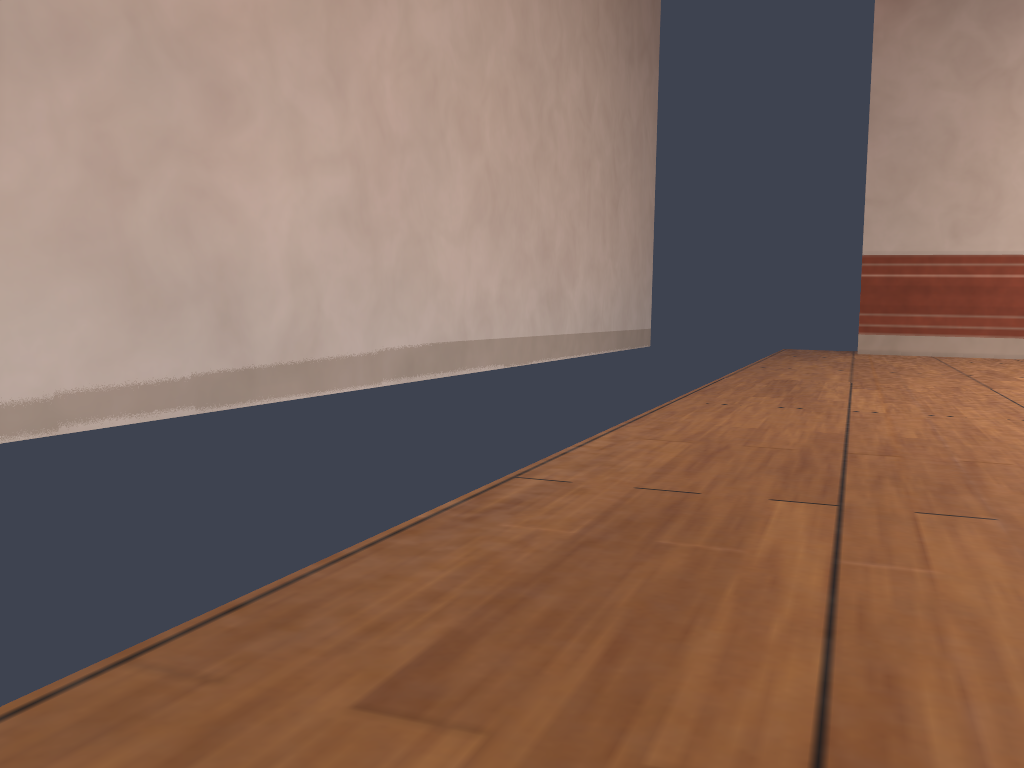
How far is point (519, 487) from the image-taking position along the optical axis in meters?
1.807

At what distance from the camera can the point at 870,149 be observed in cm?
817.7

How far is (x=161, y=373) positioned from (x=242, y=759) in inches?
88.04

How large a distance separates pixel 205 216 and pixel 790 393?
257.6 centimetres

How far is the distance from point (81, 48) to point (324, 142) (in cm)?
118.2

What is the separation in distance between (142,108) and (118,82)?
104 millimetres

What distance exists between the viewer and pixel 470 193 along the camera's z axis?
190.92 inches

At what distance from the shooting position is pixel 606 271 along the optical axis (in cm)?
752.9

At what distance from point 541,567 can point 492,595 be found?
0.465ft

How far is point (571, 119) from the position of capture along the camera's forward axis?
6.446m

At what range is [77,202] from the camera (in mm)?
2426

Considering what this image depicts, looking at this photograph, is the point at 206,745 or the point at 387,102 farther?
the point at 387,102

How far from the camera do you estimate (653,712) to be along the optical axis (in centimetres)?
80.4

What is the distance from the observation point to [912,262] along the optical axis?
810.1 centimetres

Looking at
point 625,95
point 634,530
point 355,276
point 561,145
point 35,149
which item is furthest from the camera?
point 625,95

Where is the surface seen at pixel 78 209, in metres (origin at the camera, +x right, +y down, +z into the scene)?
(-1.161, -0.467, 2.430)

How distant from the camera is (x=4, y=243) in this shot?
2225 millimetres

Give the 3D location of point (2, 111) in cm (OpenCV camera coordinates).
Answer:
(-123.7, -66.2, 220.3)

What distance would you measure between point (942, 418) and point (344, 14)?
2.727 metres

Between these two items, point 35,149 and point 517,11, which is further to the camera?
point 517,11

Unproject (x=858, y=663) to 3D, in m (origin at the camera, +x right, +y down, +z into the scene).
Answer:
(0.353, 0.285, 0.926)

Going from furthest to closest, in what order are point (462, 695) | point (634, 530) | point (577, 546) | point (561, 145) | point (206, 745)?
point (561, 145)
point (634, 530)
point (577, 546)
point (462, 695)
point (206, 745)

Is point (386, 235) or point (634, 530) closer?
point (634, 530)
